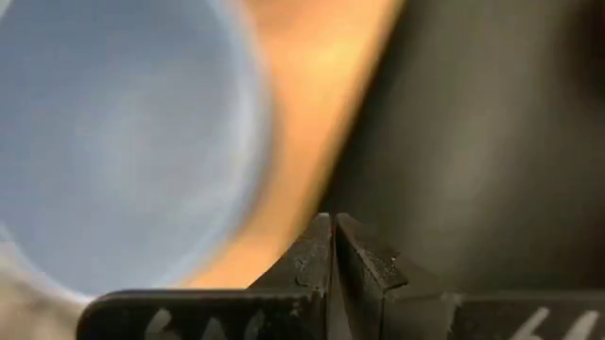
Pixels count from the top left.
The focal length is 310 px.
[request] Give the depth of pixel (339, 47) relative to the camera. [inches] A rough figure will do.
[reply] 7 inches
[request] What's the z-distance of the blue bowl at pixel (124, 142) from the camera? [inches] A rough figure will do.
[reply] 8 inches
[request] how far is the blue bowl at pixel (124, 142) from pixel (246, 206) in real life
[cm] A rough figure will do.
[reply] 9 centimeters
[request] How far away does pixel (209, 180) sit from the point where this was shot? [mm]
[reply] 195 millimeters
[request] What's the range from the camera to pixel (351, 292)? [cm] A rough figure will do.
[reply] 8 centimeters
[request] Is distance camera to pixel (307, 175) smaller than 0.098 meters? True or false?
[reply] false
